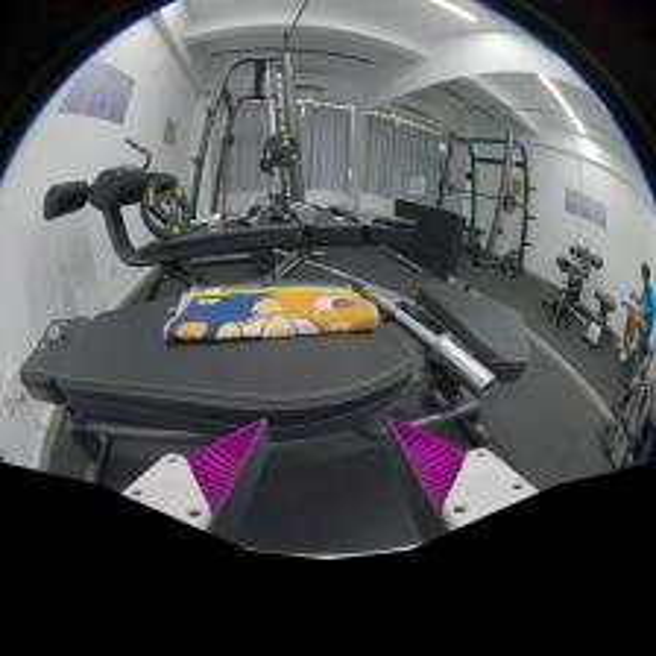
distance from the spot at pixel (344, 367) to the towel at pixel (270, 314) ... 162 millimetres.
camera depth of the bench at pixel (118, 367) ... 289 millimetres.
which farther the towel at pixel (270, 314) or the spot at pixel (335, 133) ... The spot at pixel (335, 133).
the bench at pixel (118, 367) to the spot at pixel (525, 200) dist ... 5312 millimetres.
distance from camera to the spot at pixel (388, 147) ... 4276 millimetres.
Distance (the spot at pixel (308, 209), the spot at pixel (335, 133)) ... 4428 millimetres.
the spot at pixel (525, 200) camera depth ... 3080 millimetres.
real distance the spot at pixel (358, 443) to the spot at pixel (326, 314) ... 610 millimetres.
